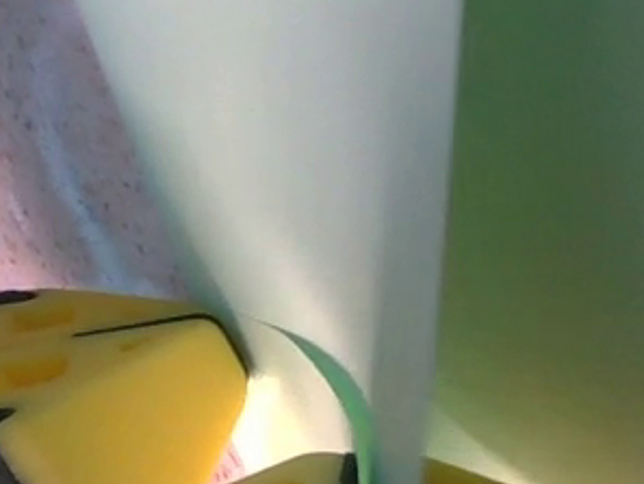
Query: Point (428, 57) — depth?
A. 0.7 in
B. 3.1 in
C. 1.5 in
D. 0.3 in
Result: B. 3.1 in
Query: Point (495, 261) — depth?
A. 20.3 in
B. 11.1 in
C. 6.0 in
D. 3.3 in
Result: D. 3.3 in
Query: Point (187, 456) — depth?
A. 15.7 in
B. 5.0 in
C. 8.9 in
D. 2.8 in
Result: B. 5.0 in
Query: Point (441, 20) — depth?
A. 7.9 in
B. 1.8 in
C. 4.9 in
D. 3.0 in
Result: D. 3.0 in
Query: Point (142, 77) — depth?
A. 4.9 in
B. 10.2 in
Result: A. 4.9 in
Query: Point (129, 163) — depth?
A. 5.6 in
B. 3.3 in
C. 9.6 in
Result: A. 5.6 in
